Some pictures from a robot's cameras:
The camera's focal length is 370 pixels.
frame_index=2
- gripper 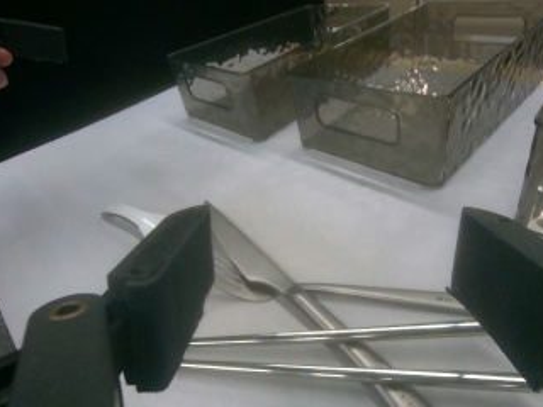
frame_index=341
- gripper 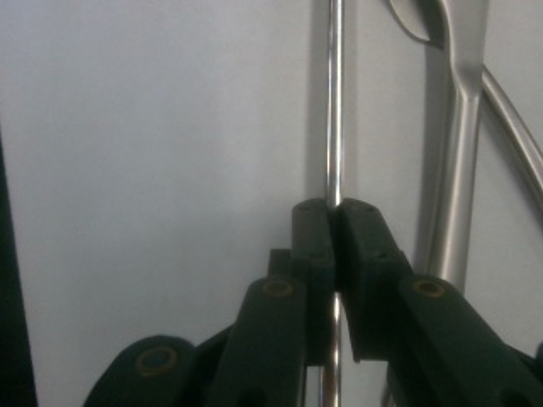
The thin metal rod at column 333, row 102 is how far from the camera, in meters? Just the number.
0.112
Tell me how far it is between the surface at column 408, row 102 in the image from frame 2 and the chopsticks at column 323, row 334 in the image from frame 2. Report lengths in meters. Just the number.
0.165
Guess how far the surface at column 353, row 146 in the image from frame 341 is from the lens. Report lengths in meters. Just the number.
0.114
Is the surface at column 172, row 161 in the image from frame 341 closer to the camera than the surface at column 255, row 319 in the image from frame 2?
yep
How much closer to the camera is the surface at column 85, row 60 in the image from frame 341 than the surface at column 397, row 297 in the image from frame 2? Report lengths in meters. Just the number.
0.099
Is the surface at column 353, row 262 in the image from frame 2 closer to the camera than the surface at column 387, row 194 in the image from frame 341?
nope
